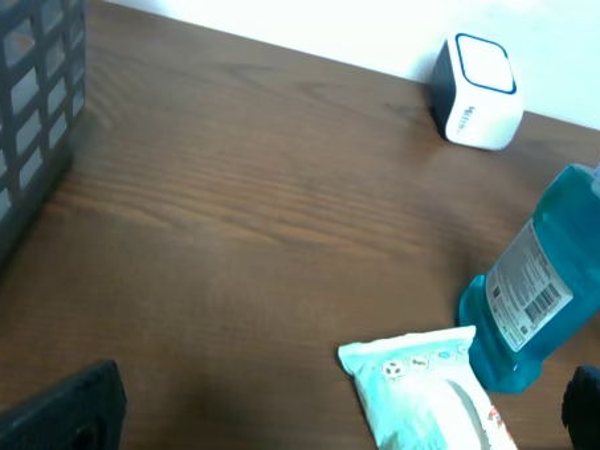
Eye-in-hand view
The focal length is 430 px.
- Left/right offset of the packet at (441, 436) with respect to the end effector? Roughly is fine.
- Right 42 mm.
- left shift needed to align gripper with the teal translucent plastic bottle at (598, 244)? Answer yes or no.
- No.
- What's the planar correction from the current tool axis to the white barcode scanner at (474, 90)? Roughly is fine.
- Right 126 mm, up 14 mm.
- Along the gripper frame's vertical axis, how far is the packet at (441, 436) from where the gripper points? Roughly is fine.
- Down 102 mm.
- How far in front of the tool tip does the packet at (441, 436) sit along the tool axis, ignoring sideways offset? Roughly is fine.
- 71 mm.
